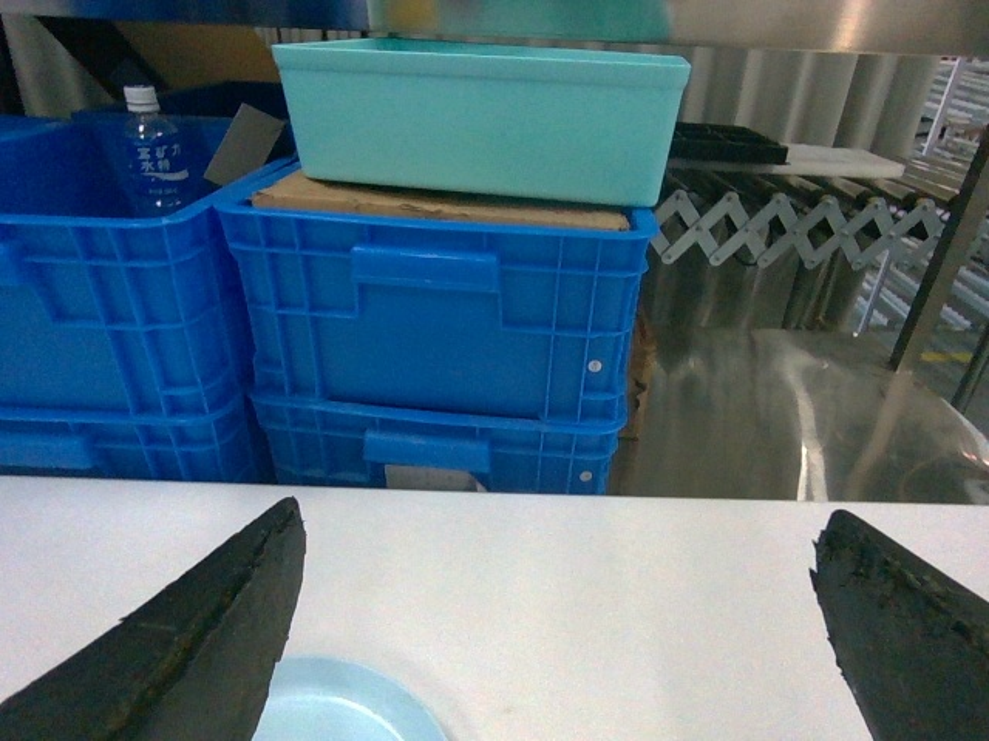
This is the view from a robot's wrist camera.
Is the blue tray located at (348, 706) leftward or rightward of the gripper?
left
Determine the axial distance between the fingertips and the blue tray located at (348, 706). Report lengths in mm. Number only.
124
